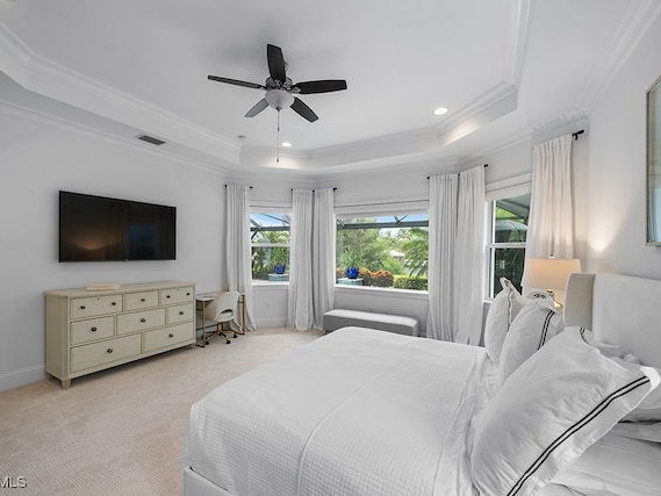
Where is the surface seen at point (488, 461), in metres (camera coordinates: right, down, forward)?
(0.46, 0.63, 0.93)

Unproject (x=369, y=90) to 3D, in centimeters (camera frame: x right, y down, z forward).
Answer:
(36, -149, 291)

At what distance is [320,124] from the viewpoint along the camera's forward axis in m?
3.69

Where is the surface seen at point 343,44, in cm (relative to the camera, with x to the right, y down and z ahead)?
(9, -151, 228)

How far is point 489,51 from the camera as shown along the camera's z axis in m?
2.36

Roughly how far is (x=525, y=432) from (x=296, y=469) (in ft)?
2.44

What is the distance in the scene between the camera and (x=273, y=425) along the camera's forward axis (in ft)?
3.95

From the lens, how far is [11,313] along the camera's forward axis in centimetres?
269

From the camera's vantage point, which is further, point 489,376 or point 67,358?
point 67,358

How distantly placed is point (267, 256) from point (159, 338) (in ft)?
7.40

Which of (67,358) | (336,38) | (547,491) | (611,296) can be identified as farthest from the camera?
(67,358)

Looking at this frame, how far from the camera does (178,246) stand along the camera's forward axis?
165 inches

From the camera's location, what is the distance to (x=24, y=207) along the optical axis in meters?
2.77

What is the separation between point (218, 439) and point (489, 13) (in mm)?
2823

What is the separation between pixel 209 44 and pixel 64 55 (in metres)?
1.18

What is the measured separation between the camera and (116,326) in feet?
10.1

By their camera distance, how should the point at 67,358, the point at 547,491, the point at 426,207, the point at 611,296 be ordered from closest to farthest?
the point at 547,491 < the point at 611,296 < the point at 67,358 < the point at 426,207

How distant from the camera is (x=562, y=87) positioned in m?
2.45

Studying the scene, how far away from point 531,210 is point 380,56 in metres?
2.09

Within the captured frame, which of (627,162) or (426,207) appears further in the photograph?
(426,207)

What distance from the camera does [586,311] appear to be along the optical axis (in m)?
2.01

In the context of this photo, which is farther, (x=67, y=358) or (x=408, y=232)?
(x=408, y=232)

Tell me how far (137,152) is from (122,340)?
2216 millimetres
